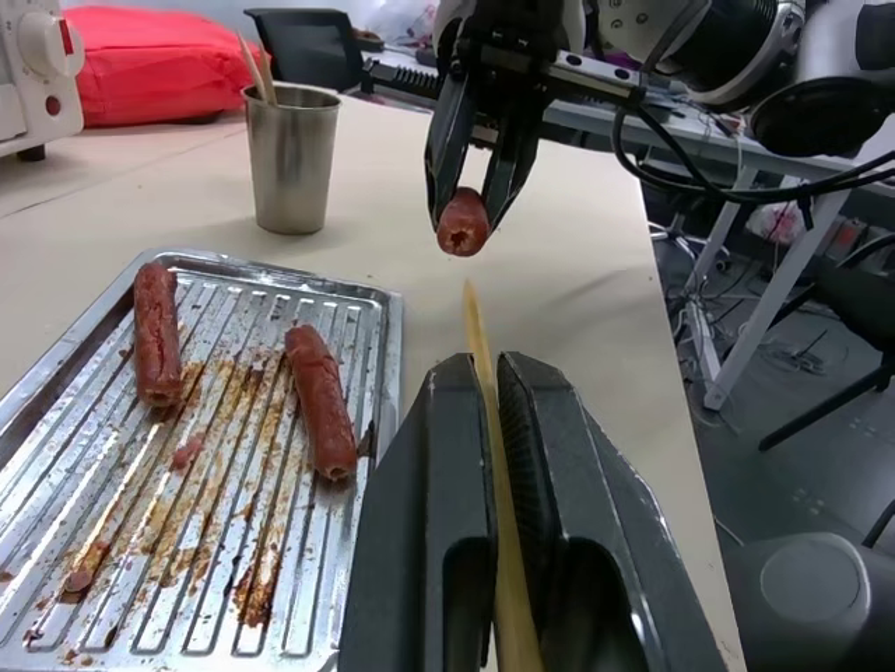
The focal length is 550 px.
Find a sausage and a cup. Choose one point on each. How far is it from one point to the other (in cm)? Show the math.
Sausage: pixel (315, 370), depth ~ 23.5 cm
Cup: pixel (290, 132), depth ~ 35.4 cm
Offset in the image plane ~ 15.3 cm
Depth offset = 35.4 - 23.5 = 11.9 cm
Total distance = sqrt(offset in the image plane**2 + depth offset**2) = sqrt(15.3**2 + 11.9**2) = 19.4 cm
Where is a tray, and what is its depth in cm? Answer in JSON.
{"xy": [221, 567], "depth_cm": 17.4}
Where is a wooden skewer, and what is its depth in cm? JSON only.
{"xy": [518, 640], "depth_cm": 6.2}
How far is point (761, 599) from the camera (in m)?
0.344
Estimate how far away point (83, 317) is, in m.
0.254
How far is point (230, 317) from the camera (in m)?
0.281
